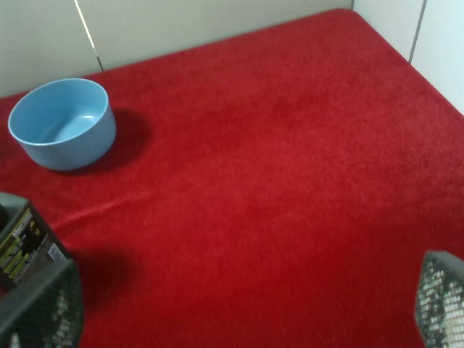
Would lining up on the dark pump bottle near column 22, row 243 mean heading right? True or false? false
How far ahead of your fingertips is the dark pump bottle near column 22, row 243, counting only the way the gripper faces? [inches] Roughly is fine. 8 inches
